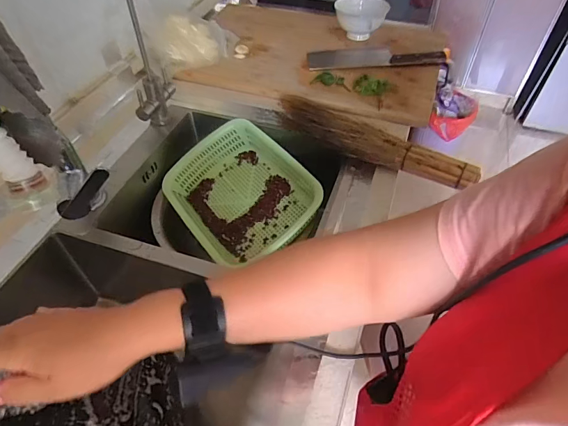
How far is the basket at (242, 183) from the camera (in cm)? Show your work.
Edges: (204, 137), (287, 244)
Actual size ≈ 25.0 cm
Apparent size = sqrt((287 - 204)^2 + (244 - 137)^2) = 135 px
Focal length ≈ 390 px
Distance from the camera = focal length * actual size / apparent size = 390 * 25.0 / 135 = 72.2 cm
